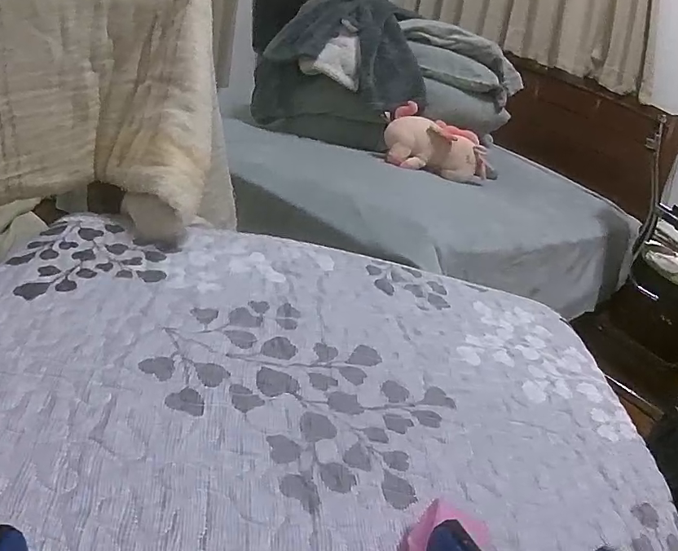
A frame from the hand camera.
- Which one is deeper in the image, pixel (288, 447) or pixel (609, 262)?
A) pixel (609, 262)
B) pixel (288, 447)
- A) pixel (609, 262)
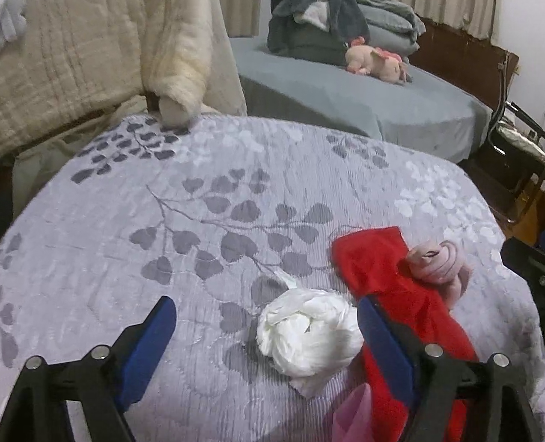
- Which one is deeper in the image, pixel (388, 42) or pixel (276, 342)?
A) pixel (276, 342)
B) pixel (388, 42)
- B) pixel (388, 42)
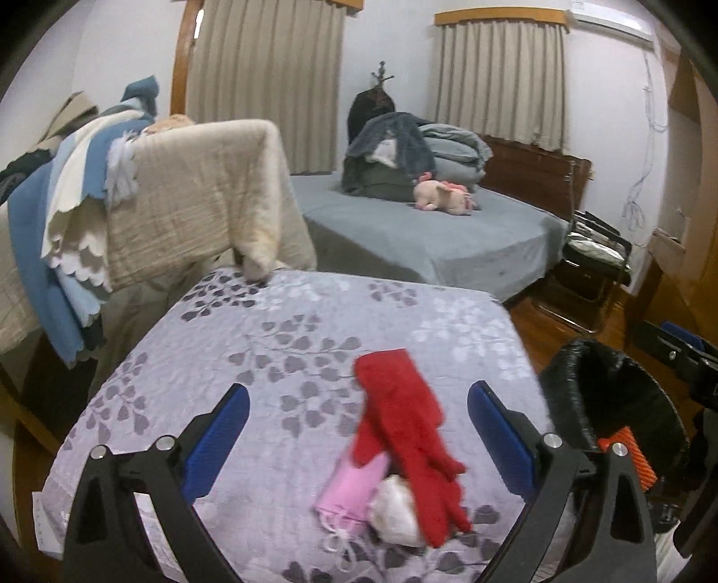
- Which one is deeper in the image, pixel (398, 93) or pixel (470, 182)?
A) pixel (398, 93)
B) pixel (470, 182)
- A) pixel (398, 93)
